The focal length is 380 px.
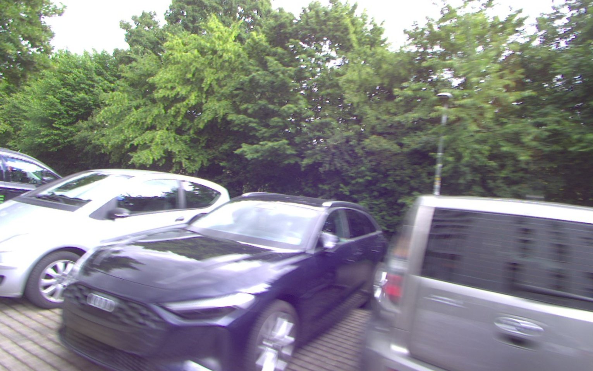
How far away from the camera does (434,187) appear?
31.2 ft

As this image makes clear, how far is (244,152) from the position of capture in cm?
1179

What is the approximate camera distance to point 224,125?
14.1 meters

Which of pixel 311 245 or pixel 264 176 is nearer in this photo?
pixel 311 245

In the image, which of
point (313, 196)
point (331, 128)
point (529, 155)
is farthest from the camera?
point (313, 196)

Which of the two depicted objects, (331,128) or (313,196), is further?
(313,196)

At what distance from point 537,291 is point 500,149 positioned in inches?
312

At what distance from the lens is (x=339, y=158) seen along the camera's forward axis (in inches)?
444

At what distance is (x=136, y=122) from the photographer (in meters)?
14.2

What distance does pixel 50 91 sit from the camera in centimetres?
2092

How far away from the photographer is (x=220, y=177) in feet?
48.8

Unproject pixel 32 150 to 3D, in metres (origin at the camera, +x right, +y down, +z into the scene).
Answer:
(-14.66, -1.83, 21.76)

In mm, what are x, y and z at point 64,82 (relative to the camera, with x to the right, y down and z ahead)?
(-11964, -5067, 20436)

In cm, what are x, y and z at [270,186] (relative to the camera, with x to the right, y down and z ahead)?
(-95, 5, 1409)

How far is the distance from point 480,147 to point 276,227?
577 cm

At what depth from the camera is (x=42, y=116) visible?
747 inches

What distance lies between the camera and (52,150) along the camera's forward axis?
19.0 metres

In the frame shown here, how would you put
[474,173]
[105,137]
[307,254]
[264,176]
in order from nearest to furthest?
[307,254], [474,173], [264,176], [105,137]

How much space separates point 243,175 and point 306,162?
4208 millimetres

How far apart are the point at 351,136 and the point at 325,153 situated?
98 centimetres

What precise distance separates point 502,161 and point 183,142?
10.3 metres

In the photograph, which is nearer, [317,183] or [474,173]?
[474,173]

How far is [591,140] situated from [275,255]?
6921mm
